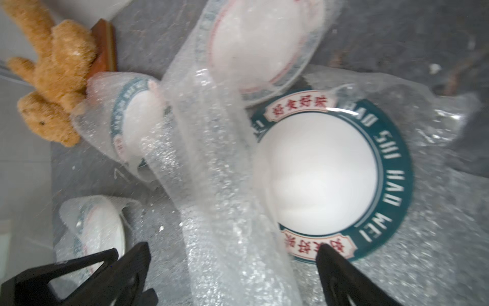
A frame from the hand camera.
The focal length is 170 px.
[request] End effector frame, image vertical: up or down toward the bubble wrap sheet at column 430, row 266?
[reply] Down.
[request] Where does the bubble wrap sheet at column 430, row 266 sit laterally compared with the fingertips?
[reply] Right 20.1 cm.
[request] Along the line the hand is pointing, how far ahead of the fingertips does the bubble wrap sheet at column 430, row 266 lie?
[reply] Around 5.0 cm.
